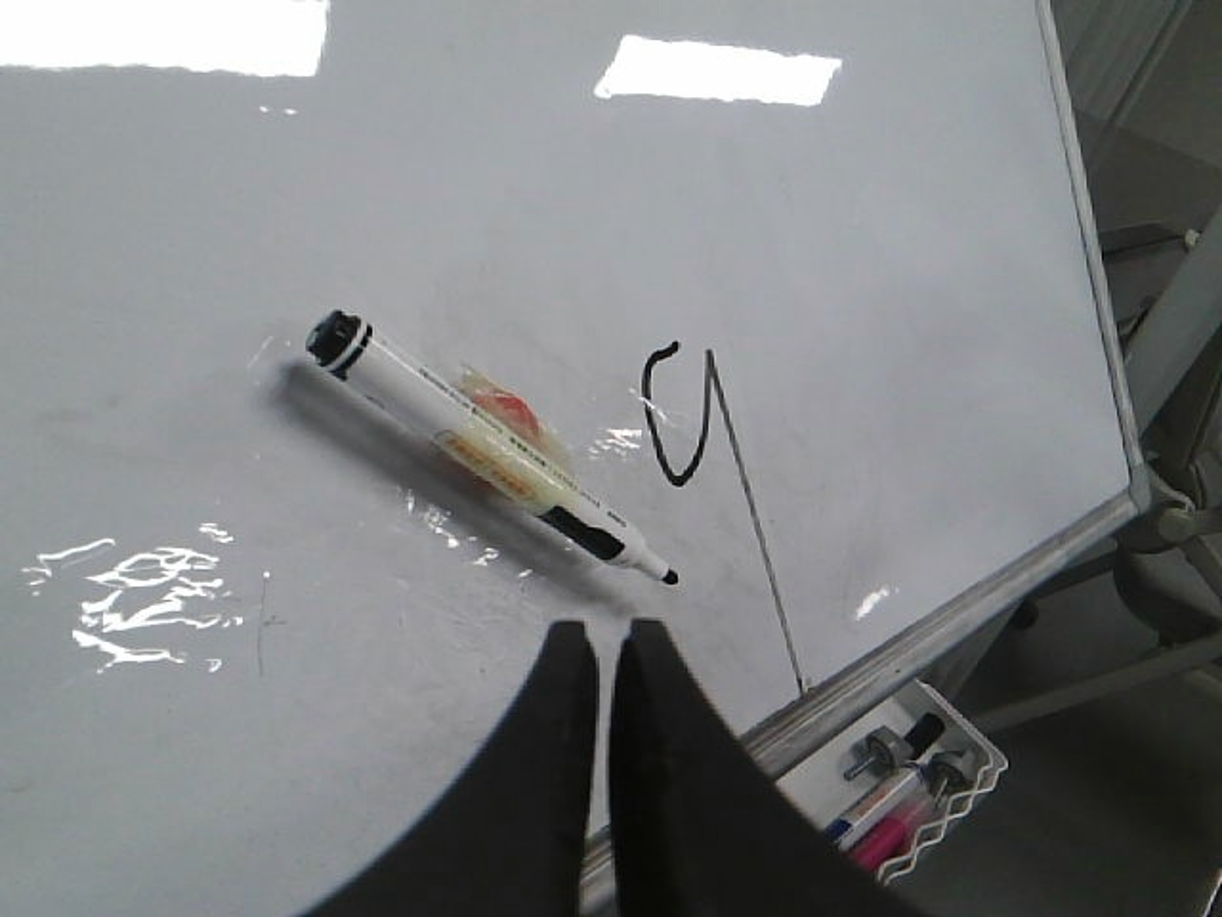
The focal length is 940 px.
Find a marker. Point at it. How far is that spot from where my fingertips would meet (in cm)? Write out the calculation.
Where the fingertips would meet: pixel (608, 688), depth ≈ 11.6 cm
Marker: pixel (346, 344), depth ≈ 23.5 cm
Forward = object depth - fingertip depth = 23.5 - 11.6 = 11.9 cm
Right of the fingertips ≈ -6.6 cm
Down from the fingertips ≈ -5.2 cm
Straight-line distance = √(forward² + right² + down²) = √(11.9² + (-6.6)² + (-5.2)²) = 14.6 cm
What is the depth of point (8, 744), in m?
0.20
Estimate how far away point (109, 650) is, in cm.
21.0
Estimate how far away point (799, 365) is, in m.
0.40
